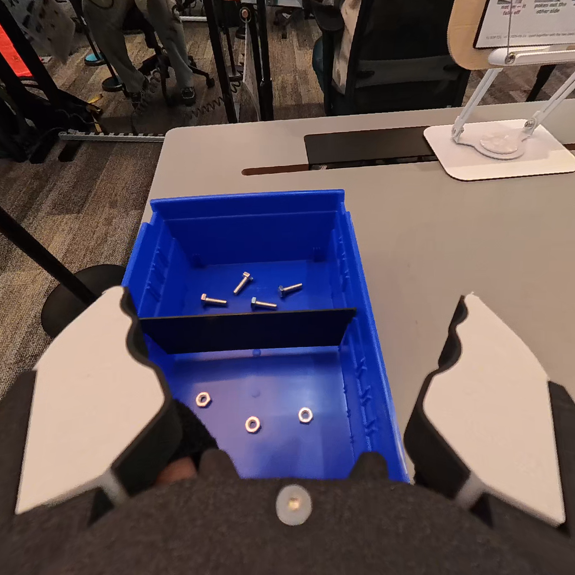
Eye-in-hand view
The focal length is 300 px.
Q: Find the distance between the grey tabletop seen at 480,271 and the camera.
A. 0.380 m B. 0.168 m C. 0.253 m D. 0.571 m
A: A
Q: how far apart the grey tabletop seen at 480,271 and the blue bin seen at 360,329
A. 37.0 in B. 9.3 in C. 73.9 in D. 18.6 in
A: B
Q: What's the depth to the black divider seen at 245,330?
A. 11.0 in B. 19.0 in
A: A
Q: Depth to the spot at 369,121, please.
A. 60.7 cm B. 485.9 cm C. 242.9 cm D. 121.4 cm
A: A
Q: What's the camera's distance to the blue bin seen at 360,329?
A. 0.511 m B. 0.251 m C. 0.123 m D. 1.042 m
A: B
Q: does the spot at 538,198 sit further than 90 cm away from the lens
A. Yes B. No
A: B
